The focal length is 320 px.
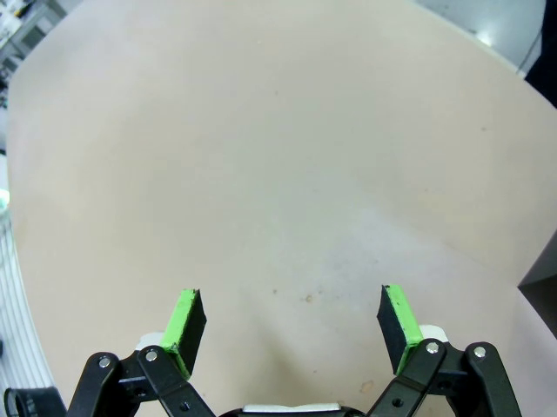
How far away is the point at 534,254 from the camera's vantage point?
0.625ft

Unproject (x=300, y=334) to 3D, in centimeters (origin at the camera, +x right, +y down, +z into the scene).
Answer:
(1.6, 8.9, 22.3)

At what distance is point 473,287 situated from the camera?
0.200 m

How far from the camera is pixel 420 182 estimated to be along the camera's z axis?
0.769ft

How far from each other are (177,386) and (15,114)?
2.404 feet

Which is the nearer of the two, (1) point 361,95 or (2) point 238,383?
(2) point 238,383

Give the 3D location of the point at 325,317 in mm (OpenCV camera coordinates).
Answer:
(34, 75, 222)

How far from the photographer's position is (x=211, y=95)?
32.1 centimetres

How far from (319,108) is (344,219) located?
110mm

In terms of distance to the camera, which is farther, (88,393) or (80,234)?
(80,234)

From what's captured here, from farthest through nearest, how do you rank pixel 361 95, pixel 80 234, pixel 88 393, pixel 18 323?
pixel 18 323
pixel 80 234
pixel 361 95
pixel 88 393

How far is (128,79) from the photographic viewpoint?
378mm

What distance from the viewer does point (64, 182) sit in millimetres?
348

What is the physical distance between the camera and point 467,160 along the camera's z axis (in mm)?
229

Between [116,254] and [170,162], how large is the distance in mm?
108

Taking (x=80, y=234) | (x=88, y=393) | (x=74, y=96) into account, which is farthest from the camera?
(x=74, y=96)

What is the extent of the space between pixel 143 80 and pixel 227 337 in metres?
0.334

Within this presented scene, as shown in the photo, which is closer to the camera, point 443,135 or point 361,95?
point 443,135

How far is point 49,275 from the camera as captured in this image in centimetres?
30.8

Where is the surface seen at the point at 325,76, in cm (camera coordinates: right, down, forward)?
(4.6, -13.6, 29.1)

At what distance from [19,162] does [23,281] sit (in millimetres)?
225

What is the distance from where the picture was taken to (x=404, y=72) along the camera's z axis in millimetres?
270

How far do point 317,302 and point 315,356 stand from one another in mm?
41
